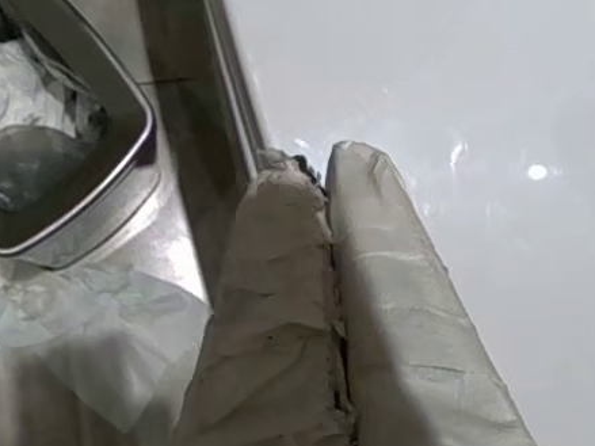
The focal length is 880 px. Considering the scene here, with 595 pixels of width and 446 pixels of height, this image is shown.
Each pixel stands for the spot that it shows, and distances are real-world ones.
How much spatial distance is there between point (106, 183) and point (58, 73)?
15.4cm

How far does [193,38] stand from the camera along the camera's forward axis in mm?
979

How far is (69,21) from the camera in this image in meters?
0.674

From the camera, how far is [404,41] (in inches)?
20.93

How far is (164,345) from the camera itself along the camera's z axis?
93.4 centimetres

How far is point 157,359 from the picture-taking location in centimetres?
92.5

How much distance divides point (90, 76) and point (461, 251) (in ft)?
1.069

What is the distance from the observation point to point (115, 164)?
652 millimetres

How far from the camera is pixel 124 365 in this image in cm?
91.9

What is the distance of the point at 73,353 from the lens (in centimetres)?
91.5

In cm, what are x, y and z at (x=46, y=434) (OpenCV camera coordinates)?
(-26.3, 22.0, 89.9)

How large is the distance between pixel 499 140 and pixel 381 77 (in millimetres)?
79

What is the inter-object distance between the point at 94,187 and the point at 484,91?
28.9 centimetres

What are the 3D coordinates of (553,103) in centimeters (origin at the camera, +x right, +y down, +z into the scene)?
(15.2, -7.2, 54.0)

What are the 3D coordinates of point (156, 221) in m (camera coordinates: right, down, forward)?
(-0.156, -0.002, 0.958)

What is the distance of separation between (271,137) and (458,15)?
5.36 inches

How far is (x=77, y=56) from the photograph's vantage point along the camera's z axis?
0.675 metres
